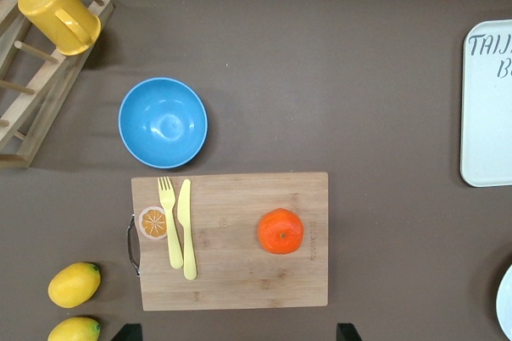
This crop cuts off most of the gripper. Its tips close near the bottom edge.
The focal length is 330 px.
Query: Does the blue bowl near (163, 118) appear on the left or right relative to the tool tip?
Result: For the blue bowl near (163, 118), it's left.
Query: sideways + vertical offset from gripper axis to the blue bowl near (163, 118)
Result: Move the gripper 14.9 centimetres left and 17.2 centimetres up.
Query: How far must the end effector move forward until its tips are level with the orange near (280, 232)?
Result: About 33.7 centimetres.
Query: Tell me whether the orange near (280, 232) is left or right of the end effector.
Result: Right!
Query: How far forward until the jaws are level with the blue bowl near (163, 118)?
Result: 38.2 centimetres from the fingertips.
